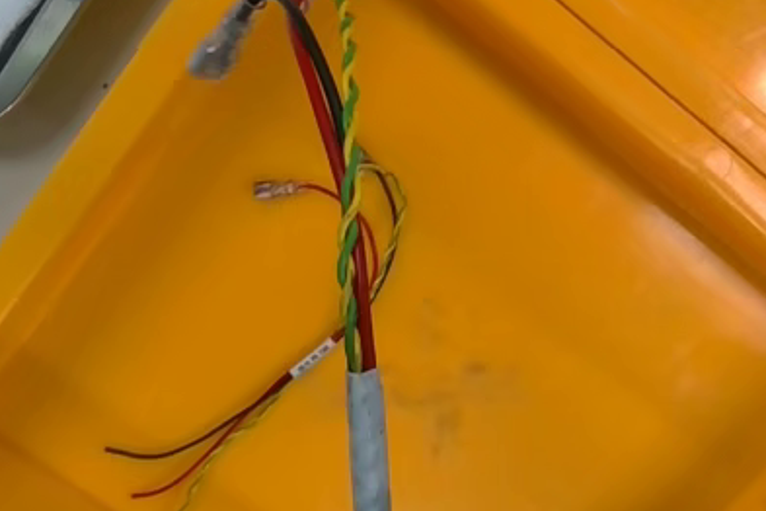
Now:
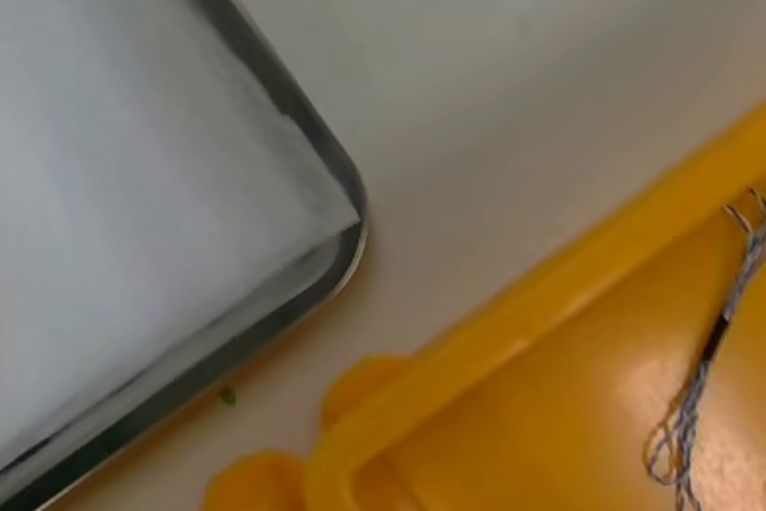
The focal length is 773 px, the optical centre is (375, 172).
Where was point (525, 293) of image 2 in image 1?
out of view
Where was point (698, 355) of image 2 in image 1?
out of view
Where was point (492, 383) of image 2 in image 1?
out of view
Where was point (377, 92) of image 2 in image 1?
out of view
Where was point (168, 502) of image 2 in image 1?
out of view
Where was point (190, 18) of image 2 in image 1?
out of view
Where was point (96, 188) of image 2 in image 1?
out of view
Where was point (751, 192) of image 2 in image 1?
out of view
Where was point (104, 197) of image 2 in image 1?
out of view
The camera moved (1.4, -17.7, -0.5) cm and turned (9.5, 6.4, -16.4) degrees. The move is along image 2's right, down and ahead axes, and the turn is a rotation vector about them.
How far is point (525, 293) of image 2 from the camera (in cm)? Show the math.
Same point in image 1: out of view, so can't triangulate
Depth by eye ≈ 25.1 cm
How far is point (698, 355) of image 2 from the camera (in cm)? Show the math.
Same point in image 1: out of view, so can't triangulate
Depth by eye ≈ 32.4 cm
